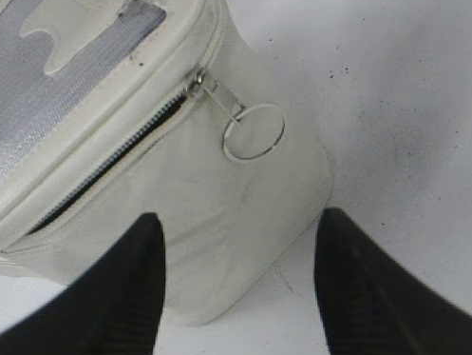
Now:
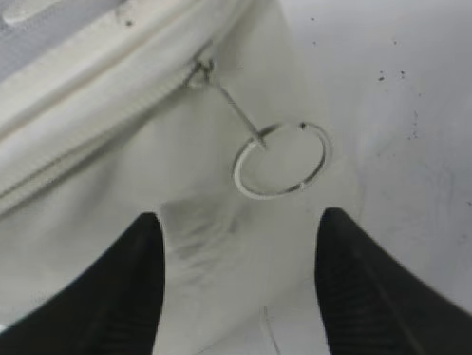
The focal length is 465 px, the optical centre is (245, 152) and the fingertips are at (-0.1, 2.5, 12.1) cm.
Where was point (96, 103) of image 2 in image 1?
[131, 116]
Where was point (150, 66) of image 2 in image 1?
[159, 87]
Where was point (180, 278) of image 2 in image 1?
[212, 240]
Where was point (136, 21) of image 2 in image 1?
[145, 62]
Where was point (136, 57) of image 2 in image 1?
[150, 83]
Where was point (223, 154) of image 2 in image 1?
[216, 137]
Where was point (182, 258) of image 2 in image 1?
[212, 225]
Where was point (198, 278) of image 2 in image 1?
[225, 238]
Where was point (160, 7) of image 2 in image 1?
[159, 49]
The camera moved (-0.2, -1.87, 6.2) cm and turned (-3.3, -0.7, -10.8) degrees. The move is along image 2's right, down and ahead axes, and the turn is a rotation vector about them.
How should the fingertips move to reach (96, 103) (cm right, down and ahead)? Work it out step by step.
Match in image 1: (131, 116)
Lens distortion: small
Corrected for the turn = (131, 116) rotated by (3.3, 0.7, 10.8) degrees = (147, 69)
Parallax in x = 147 - 96 = 51 px
Pixels from centre = 147 - 245 = -98 px
Depth = (focal length * move right - pixels from centre * move ahead) / parallax = (465 * (-0.2) - (-98) * 6.2) / 51 = (-93 - (-607.6)) / 51 = 514.6 / 51 = 10.1 cm
Right of the camera = (x - centre x) * depth / focal length = (96 - 245) * 10.1 / 465 = -3.2 cm
Down from the camera = (y - centre y) * depth / focal length = (103 - 152) * 10.1 / 465 = -1.1 cm
From the fingertips = (right, down, depth) - fingertips = (-3.2, -1.1, 10.1) - (-0.1, 2.5, 12.1) = (-3.1, -3.6, -2.0) cm
Between the fingers? no
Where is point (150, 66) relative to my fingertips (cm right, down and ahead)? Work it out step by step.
Match in image 1: (159, 87)
Lens distortion: small
Corrected for the turn = (159, 87) rotated by (3.3, 0.7, 10.8) degrees = (180, 45)
Parallax in x = 180 - 150 = 30 px
Pixels from centre = 180 - 245 = -65 px
Depth = (focal length * move right - pixels from centre * move ahead) / parallax = (465 * (-0.2) - (-65) * 6.2) / 30 = (-93 - (-403)) / 30 = 310 / 30 = 10.3 cm
Right of the camera = (x - centre x) * depth / focal length = (150 - 245) * 10.3 / 465 = -2.1 cm
Down from the camera = (y - centre y) * depth / focal length = (66 - 152) * 10.3 / 465 = -1.9 cm
From the fingertips = (right, down, depth) - fingertips = (-2.1, -1.9, 10.3) - (-0.1, 2.5, 12.1) = (-2.0, -4.4, -1.8) cm
Between the fingers? no
